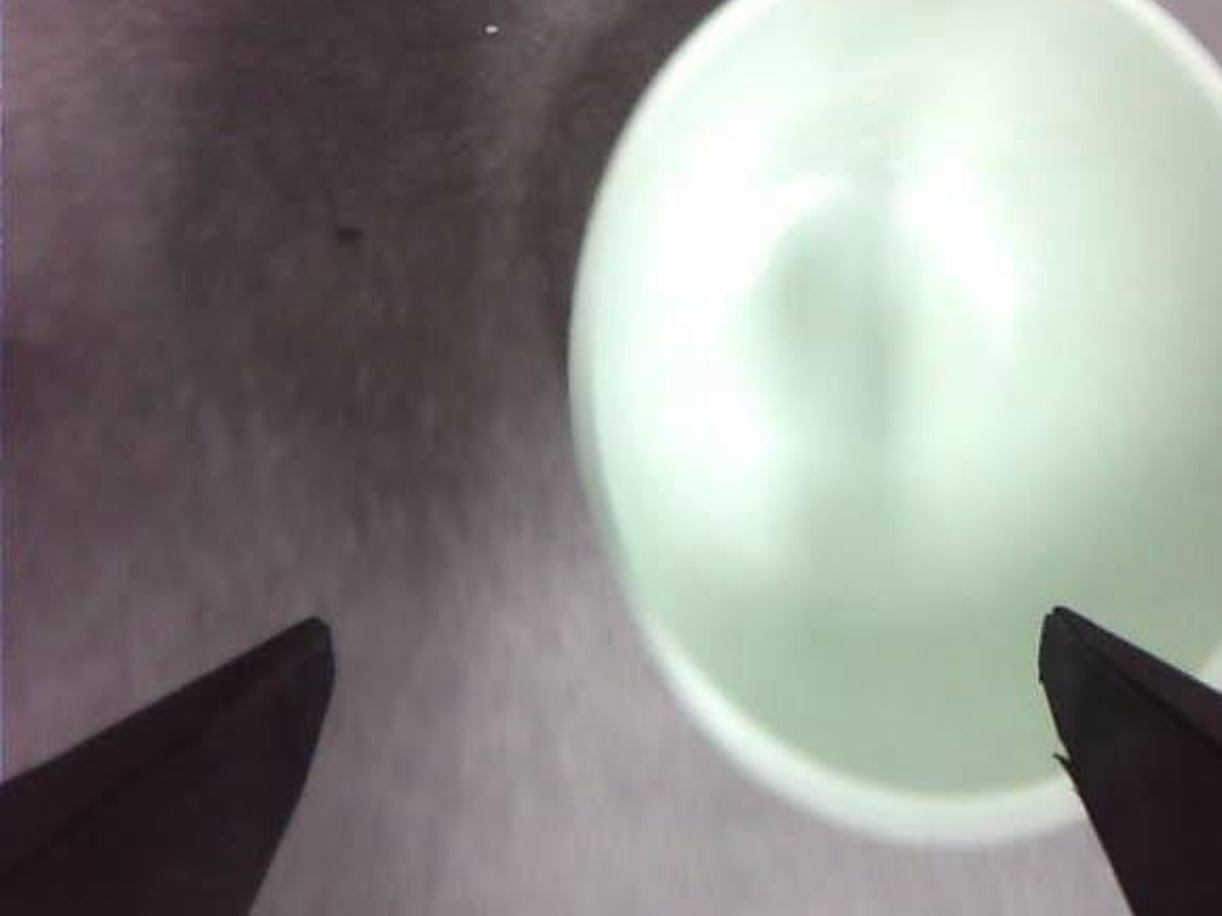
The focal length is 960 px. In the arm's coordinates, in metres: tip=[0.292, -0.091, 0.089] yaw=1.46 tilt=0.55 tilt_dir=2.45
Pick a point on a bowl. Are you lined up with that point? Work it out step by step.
Bowl: at (950, 336)
Where the gripper would land: (586, 592)
Error right in the image ≈ 0.080 m
Error up in the image ≈ 0.054 m
Image right, in the arm's axes = (cos(yaw), sin(yaw)) = (cos(1.46), sin(1.46)) = (0.111, 0.994)
Image up, in the arm's axes = (-sin(yaw), cos(yaw)) = (-0.994, 0.111)
Move = error right * image right + error up * image up = 0.080 * (0.111, 0.994) + 0.054 * (-0.994, 0.111) = (-0.045, 0.086) m
Goal = tip + move = (0.292, -0.091) + (-0.045, 0.086) = (0.247, -0.005) m
Distance to move = sqrt((-0.045)^2 + 0.086^2) = 0.097 m
Lined up (within 0.02 m)? 0.097 >= 0.02, so no
